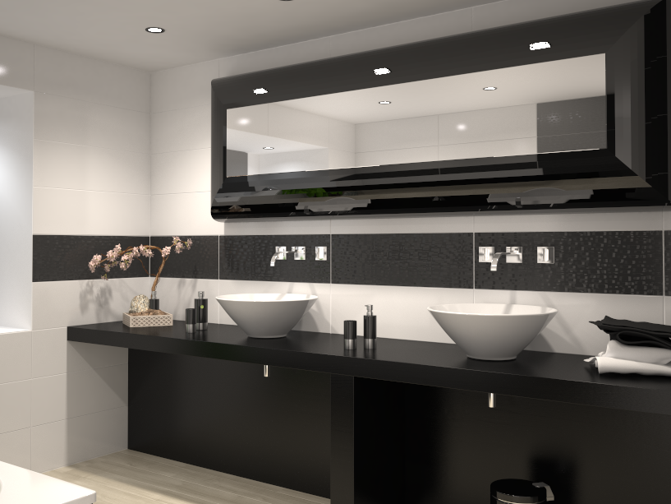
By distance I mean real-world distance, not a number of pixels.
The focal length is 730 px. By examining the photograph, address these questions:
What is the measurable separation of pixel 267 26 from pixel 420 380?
2082mm

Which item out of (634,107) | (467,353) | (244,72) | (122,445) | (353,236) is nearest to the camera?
(634,107)

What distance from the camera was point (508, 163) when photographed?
3254 millimetres

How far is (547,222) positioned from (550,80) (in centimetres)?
66

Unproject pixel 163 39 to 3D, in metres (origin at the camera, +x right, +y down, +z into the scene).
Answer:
(-0.99, -1.23, 4.15)

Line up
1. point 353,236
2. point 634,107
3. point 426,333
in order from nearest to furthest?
point 634,107
point 426,333
point 353,236

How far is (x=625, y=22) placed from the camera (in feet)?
9.82

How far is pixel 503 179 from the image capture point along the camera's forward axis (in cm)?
328

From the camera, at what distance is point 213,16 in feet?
12.3

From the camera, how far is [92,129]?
14.9 feet

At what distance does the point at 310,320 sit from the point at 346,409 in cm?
99

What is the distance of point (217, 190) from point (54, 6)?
132cm

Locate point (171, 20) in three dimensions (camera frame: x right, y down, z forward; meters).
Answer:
(-0.87, -1.22, 3.78)

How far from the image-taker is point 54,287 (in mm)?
4326

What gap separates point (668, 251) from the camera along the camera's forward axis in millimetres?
3133

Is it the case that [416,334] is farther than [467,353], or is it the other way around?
[416,334]

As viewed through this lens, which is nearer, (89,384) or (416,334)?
(416,334)

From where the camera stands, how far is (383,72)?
11.9 feet

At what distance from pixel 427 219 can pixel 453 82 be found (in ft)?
2.40

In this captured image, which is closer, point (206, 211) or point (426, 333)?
point (426, 333)

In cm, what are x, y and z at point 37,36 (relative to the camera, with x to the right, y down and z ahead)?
(-170, -123, 406)

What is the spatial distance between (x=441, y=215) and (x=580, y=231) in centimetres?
67

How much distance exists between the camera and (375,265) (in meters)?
3.94
